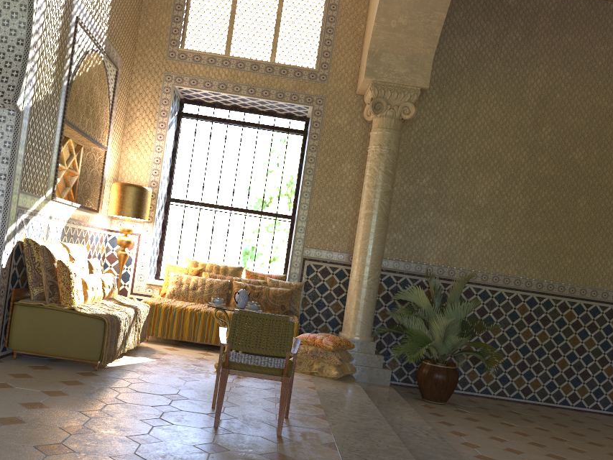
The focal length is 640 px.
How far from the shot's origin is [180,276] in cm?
1202

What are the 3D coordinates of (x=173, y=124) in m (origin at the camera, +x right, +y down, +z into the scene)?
(-2.78, -2.19, 13.42)

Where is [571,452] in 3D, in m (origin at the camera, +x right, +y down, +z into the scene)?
(3.85, 3.23, 9.13)

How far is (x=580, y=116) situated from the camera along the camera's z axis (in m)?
13.3

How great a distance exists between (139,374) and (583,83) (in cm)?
1056

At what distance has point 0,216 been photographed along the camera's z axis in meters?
7.68

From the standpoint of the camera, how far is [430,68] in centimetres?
1208

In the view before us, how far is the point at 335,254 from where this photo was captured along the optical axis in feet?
42.3

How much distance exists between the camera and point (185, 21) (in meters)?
13.2

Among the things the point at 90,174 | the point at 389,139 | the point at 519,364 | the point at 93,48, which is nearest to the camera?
the point at 93,48

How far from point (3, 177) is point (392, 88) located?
7121 millimetres

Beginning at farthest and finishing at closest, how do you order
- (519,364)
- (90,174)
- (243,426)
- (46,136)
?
(519,364) → (90,174) → (46,136) → (243,426)

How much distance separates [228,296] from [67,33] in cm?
538

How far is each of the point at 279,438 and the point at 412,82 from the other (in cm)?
789

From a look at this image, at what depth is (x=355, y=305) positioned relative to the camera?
11975mm

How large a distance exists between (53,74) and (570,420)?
34.6 feet

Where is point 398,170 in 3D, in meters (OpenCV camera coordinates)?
(1.86, -1.19, 13.07)

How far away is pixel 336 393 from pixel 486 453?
217 cm

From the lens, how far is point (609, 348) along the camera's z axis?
13.1 meters

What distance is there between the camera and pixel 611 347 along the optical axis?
13.1m

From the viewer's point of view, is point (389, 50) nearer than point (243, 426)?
No

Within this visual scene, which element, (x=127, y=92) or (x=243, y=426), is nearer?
(x=243, y=426)

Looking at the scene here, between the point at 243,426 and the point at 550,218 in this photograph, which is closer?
the point at 243,426
